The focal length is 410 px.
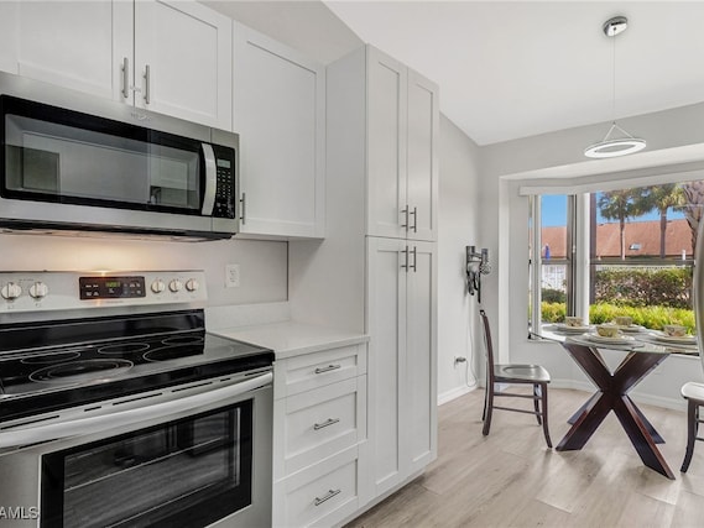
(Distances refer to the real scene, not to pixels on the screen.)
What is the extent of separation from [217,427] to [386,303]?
0.98 metres

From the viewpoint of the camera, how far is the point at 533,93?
3.29 metres

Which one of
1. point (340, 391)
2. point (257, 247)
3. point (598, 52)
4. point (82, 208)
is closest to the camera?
point (82, 208)

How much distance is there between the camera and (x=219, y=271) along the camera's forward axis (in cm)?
208

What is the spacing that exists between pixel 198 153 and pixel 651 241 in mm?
4077

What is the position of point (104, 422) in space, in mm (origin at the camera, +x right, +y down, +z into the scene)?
(-671, 429, 1104)

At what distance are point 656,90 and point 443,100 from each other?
1.54 m

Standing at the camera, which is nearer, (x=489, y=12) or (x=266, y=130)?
(x=266, y=130)

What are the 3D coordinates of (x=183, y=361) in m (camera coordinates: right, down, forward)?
(-0.56, 0.33, 1.36)

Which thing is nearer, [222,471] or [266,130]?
[222,471]

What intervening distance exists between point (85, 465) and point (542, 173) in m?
4.10

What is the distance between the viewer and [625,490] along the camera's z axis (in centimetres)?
224

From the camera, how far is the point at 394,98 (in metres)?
2.11

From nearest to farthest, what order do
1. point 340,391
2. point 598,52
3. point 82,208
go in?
point 82,208
point 340,391
point 598,52

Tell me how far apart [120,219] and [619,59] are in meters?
3.23

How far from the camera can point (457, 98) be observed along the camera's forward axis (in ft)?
11.4

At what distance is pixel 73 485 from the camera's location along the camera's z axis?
1.10m

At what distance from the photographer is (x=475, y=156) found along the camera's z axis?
13.6ft

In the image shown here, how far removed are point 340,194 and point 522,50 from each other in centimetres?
184

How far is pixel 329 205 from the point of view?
6.94 feet

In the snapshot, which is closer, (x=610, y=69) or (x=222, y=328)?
(x=222, y=328)

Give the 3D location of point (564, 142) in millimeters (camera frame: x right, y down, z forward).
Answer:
(1914, -1092, 3699)

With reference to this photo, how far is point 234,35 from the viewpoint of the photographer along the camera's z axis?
180 cm
